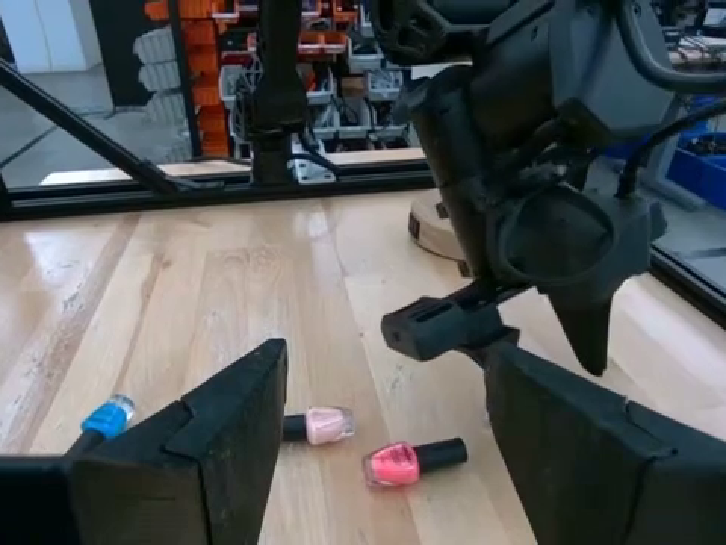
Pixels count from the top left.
1. How far away from the viewer does the spot at x=6, y=206 sit (millimetres)?
593
2. i need the depth for the spot at x=248, y=453
Use millimetres.
74
3. Guess how far the spot at x=132, y=294 is from the lens. Use millimetres.
458
4. Please report the distance between the lens and the spot at x=182, y=35. Use millimetres.
2168
5. Which is the far one, the spot at x=319, y=90 or the spot at x=448, y=330?
spot at x=319, y=90
6. Let me know the depth of the spot at x=628, y=414. Use millimetres.
71
